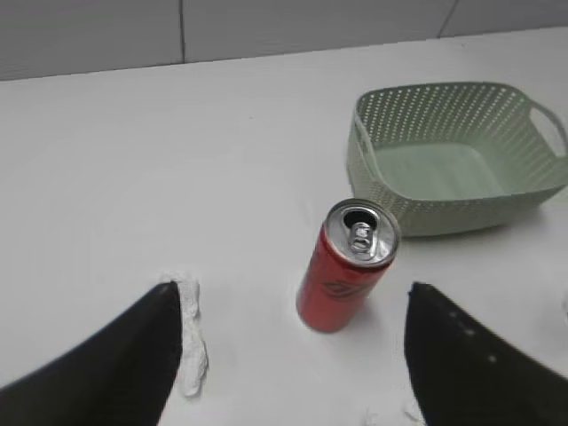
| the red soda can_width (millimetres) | 48 |
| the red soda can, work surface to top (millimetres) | 141 |
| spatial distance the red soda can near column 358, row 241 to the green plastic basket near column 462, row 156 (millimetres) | 308 |
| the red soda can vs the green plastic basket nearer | red soda can |
